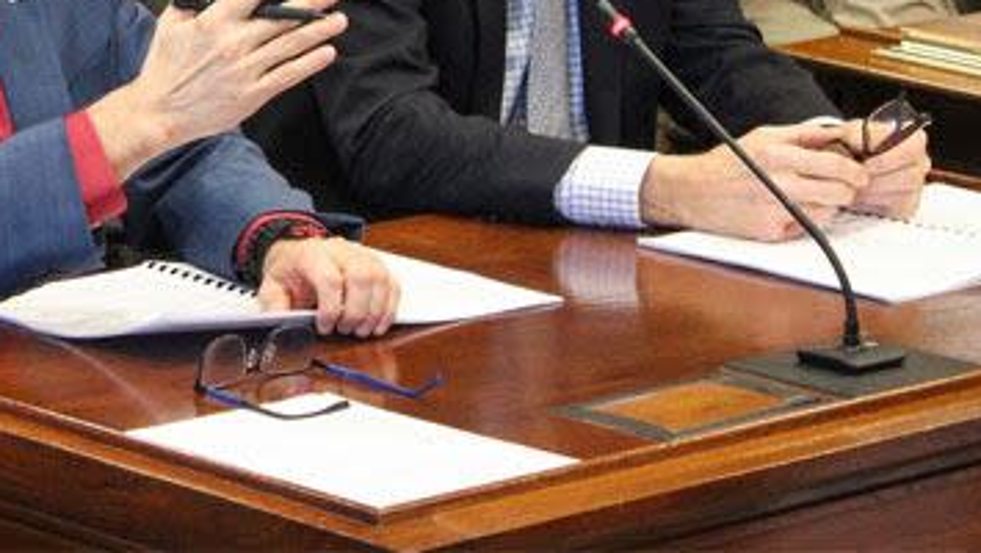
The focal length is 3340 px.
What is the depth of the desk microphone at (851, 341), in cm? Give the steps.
Opposite edges: (604, 0), (849, 376)
Real size across the view ~ 34.0 cm
Size in the image = sqrt((849 - 604)**2 + (376 - 0)**2) = 449 px
Depth = focal length * real size / size in the image = 3340 * 34.0 / 449 = 252.9 cm
